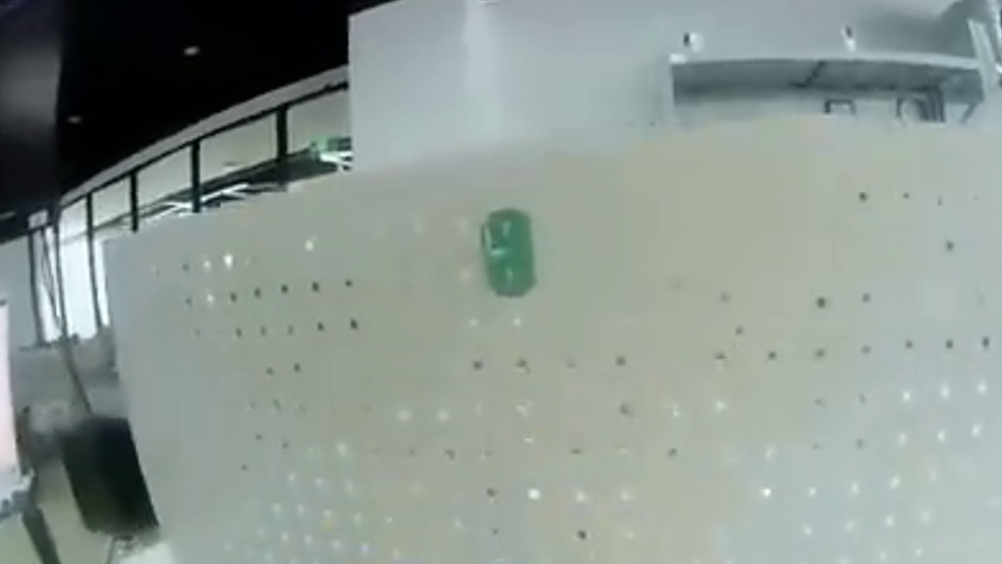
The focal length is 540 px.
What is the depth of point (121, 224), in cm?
430.6
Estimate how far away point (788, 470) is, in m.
0.265
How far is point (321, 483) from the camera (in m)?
0.341
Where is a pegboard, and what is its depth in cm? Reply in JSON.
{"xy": [767, 390], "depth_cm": 26.1}
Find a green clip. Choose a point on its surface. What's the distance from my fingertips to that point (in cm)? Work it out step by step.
Where the fingertips would meet: at (587, 550), depth: about 12.8 cm
Green clip: at (503, 237), depth: about 28.1 cm
Forward = object depth - fingertip depth = 28.1 - 12.8 = 15.3 cm
Right of the fingertips: about -3.1 cm
Down from the fingertips: about -10.4 cm
Straight-line distance = sqrt(forward^2 + right^2 + down^2) = sqrt(15.3^2 + (-3.1)^2 + (-10.4)^2) = 18.8 cm
